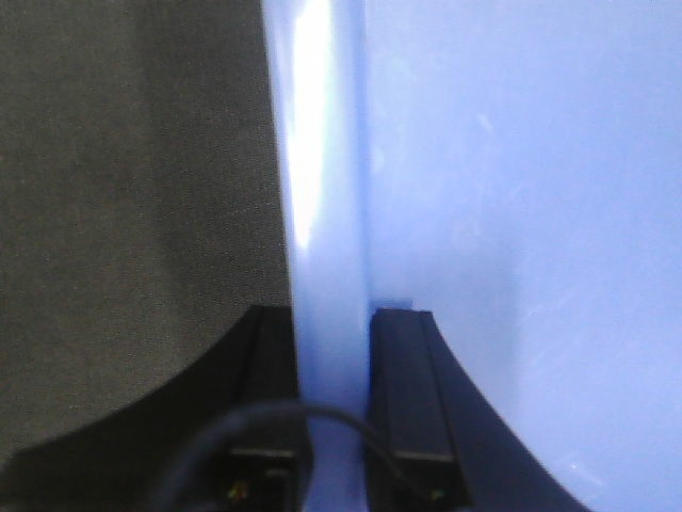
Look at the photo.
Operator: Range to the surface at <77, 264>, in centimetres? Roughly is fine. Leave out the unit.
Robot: 29
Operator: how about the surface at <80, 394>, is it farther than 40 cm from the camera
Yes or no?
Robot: No.
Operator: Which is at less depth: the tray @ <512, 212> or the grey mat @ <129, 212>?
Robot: tray
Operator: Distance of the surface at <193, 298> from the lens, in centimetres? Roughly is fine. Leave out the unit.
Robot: 29
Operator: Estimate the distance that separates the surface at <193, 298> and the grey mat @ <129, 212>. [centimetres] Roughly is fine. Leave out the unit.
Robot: 6
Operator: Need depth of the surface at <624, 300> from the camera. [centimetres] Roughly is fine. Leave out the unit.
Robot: 15
